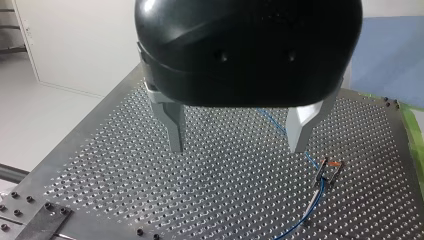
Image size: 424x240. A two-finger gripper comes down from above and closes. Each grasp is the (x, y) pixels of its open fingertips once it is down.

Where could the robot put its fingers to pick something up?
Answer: [[308, 181], [334, 194]]

